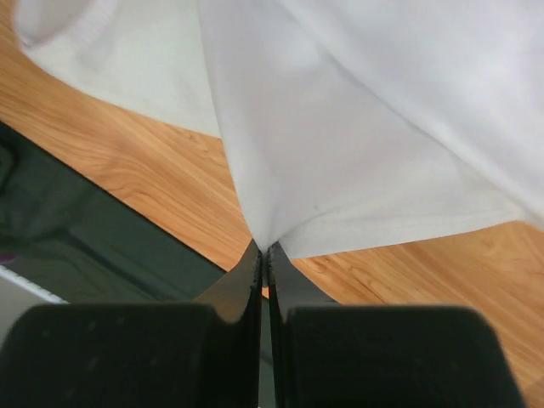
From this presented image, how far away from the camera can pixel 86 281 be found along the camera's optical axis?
0.296 meters

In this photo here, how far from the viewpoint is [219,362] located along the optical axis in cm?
4.4

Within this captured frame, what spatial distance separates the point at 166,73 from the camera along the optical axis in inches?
9.24

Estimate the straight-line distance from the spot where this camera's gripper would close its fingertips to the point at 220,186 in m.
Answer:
0.129

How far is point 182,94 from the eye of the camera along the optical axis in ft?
0.789

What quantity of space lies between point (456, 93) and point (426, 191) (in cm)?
7.3

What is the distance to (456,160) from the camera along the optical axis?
0.819ft

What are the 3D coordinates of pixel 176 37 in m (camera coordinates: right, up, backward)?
(-0.064, 0.114, -0.226)

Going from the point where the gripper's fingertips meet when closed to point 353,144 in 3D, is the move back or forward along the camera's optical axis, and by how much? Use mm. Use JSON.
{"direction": "forward", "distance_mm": 94}

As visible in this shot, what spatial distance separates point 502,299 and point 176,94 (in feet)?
1.147

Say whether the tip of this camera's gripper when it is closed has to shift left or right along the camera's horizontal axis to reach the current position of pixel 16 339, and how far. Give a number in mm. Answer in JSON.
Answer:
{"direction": "left", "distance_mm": 23}

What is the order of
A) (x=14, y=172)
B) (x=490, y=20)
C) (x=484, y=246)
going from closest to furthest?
1. (x=490, y=20)
2. (x=14, y=172)
3. (x=484, y=246)

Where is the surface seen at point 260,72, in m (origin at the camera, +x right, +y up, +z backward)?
(-0.005, 0.088, -0.223)

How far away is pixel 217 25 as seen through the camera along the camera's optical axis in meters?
0.211

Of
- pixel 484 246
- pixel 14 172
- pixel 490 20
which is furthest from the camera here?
pixel 484 246

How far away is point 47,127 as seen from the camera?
248 millimetres

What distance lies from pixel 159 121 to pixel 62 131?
0.076 metres

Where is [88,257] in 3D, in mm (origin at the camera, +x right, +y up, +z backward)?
(-158, -48, -288)

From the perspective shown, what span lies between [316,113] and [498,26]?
0.130m

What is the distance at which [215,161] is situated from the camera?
0.853 feet

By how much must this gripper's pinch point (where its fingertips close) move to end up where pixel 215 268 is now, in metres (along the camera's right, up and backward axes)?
(-0.046, -0.039, -0.147)

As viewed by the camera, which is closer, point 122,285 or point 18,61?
point 18,61

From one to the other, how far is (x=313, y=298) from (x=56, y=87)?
253 millimetres

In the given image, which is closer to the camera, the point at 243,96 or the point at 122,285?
the point at 243,96

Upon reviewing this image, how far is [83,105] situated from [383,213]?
244 millimetres

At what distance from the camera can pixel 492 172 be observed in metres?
0.248

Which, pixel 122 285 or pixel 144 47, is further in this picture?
pixel 122 285
